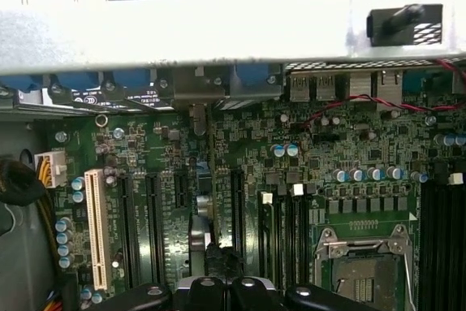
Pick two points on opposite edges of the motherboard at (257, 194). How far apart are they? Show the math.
Physical span ~ 26.9 cm
Edges: (62, 186), (421, 202)
Apparent span = sqrt((421 - 62)**2 + (202 - 186)**2) = 359 px
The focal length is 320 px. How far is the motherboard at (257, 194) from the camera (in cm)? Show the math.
Distance from the camera = focal length * physical span / apparent span = 320 * 26.9 / 359 = 24.0 cm
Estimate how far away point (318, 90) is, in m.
0.216
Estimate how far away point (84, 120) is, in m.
0.229
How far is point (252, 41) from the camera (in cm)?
8.1
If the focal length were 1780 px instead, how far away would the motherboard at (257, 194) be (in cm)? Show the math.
Distance from the camera = focal length * physical span / apparent span = 1780 * 26.9 / 359 = 133.4 cm
